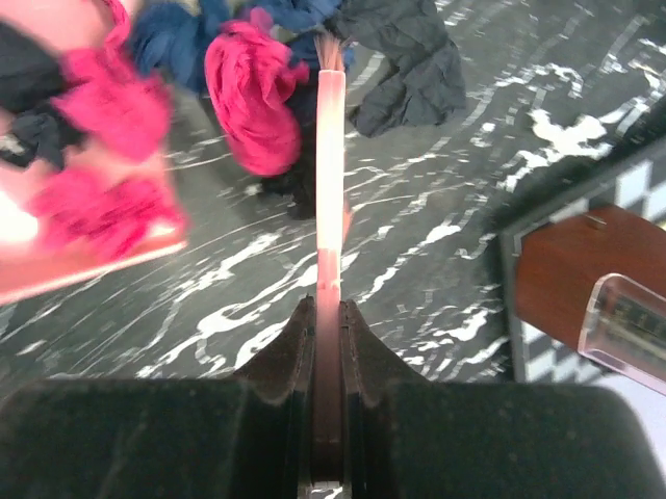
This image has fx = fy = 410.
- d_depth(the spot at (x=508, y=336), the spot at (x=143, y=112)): 246 millimetres
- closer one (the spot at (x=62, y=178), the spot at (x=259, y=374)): The spot at (x=259, y=374)
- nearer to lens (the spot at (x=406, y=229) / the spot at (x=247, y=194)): The spot at (x=247, y=194)
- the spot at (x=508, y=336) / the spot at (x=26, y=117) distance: 434 millimetres
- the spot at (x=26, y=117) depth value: 175 millimetres
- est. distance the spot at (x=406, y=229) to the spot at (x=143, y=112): 194 millimetres
